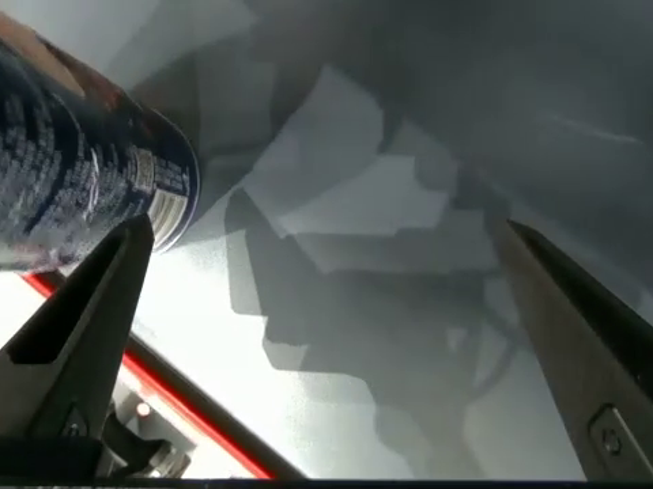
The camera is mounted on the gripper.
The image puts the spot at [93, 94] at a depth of 11 centimetres.
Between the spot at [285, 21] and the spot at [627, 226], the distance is 17 centimetres.
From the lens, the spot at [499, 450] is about 19 centimetres away.
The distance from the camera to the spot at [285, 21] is 20 centimetres.
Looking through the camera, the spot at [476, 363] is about 19 centimetres away.
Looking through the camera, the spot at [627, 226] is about 19 centimetres away.
